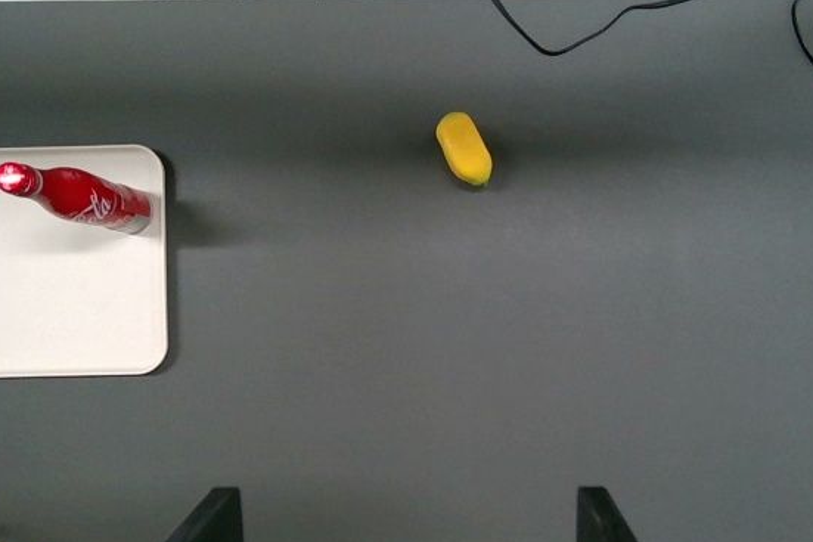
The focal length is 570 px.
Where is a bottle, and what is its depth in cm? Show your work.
Pixel: (80, 198)
Edge pixels: (68, 219), (79, 168)
Size in the image = √((79 - 68)² + (219 - 168)²) = 52 px
Actual size ≈ 5.0 cm
Distance = focal length × actual size / size in the image = 570 × 5.0 / 52 = 54.8 cm
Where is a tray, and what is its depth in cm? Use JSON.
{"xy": [49, 303], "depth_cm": 66.2}
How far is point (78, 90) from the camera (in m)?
0.665
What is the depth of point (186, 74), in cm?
66.6
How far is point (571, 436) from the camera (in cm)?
66.2
